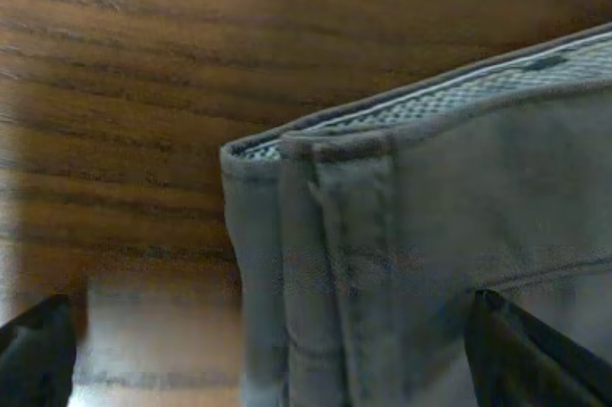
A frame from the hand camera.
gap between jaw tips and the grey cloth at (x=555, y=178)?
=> about 2.7 inches
